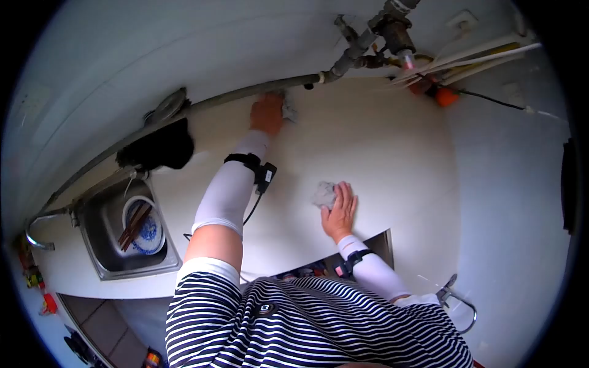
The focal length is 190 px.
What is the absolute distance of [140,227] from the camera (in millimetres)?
578

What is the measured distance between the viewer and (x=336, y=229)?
0.513 metres

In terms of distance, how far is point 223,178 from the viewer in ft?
1.066

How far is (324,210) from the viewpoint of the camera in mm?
524

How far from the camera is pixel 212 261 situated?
0.215m

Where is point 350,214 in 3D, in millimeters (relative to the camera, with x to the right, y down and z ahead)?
(181, 83, 527)

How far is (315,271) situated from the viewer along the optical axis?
2.345 ft

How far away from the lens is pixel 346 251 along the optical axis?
458 millimetres

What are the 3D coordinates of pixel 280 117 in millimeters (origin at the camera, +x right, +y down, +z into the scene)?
(-21, -179, 474)

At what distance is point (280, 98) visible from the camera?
46.9cm

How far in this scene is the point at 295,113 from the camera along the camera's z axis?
500mm
